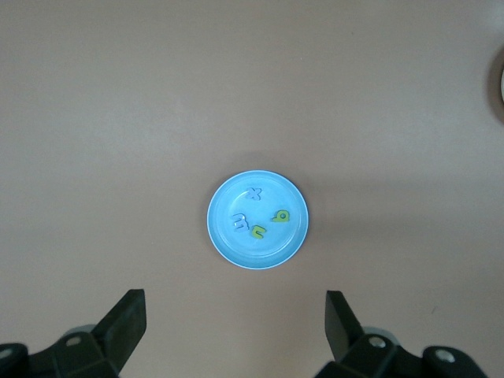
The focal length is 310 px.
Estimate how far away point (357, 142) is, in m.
0.61
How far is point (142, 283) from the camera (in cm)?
64.2
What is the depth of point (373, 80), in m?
0.60
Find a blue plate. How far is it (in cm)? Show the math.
Position in the image: (257, 210)
Edge pixels: (207, 219), (308, 219)
Apparent size = 308 − 207 = 101 px
Real size ≈ 20.0 cm
Distance from the camera = focal length × real size ÷ apparent size = 310 × 20.0 ÷ 101 = 61.4 cm
